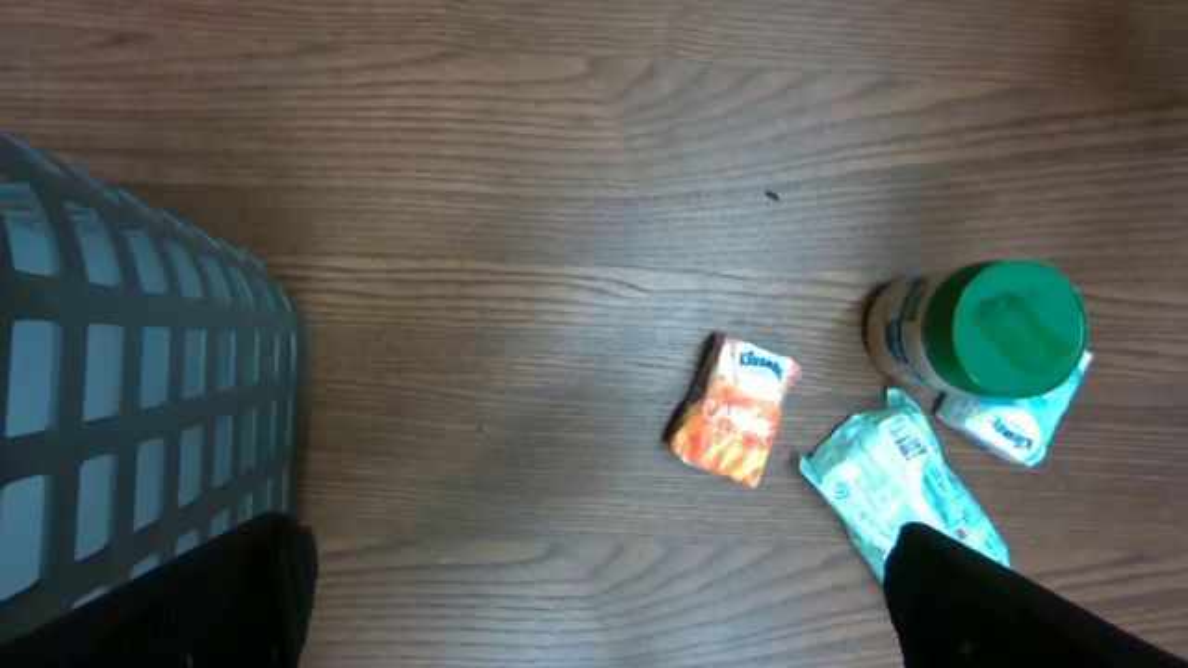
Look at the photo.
Query: If the green-lidded jar at (975, 327) were picked up and set down at the orange tissue pack at (728, 414), which way would it have moved across the image: left or right?
Result: Left
Query: Considering the location of the grey basket at (154, 333), what displacement along the camera's left/right, up/down and forward/back would the orange tissue pack at (728, 414) need to reach it? Use mm.
Result: Left: 214 mm, up: 44 mm, back: 134 mm
Query: Check this for me: is the green-lidded jar at (975, 327) wider than 41 mm? (Y/N)
Result: Y
Query: Looking at the gripper camera image, is the orange tissue pack at (728, 414) wider than 36 mm? (Y/N)
Result: Y
